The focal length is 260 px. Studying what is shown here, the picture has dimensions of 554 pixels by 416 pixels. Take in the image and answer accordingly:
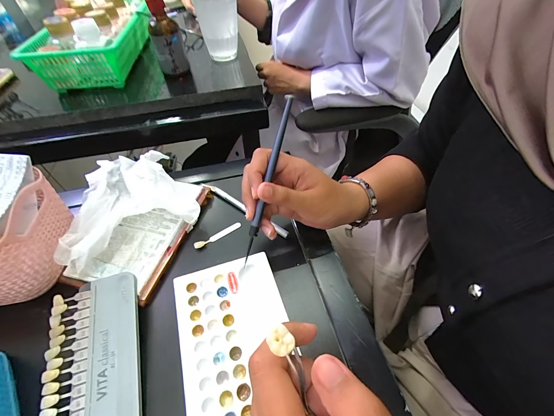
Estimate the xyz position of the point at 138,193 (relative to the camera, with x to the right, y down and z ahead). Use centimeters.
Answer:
(-16.2, -1.7, 31.0)

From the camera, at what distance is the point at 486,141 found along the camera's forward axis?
19.3 centimetres

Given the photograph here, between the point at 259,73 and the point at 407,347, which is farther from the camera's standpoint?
the point at 259,73

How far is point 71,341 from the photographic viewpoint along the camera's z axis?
0.721ft

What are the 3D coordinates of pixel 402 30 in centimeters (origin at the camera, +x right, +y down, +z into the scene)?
(20.6, -29.1, 43.4)

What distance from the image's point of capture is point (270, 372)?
11.3 cm

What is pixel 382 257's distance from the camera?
379 mm

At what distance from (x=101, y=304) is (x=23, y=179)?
143 millimetres

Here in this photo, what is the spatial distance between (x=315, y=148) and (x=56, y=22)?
1.780 feet

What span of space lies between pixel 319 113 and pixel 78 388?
566mm

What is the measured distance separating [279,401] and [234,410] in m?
0.115

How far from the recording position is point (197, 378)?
205mm

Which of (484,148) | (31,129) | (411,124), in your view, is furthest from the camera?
(411,124)

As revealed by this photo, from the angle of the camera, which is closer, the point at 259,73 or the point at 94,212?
the point at 94,212

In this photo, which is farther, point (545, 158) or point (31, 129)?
point (31, 129)

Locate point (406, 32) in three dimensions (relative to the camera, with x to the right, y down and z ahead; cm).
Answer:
(21.5, -29.1, 43.9)

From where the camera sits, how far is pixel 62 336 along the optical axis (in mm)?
219

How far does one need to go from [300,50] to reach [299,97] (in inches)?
4.38

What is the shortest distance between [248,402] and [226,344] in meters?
0.045

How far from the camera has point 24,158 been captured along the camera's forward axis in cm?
24.9

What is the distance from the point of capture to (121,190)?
1.070 feet

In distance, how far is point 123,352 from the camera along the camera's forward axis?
0.709 feet

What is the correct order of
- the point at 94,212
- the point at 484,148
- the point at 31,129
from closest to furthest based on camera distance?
the point at 484,148 < the point at 94,212 < the point at 31,129
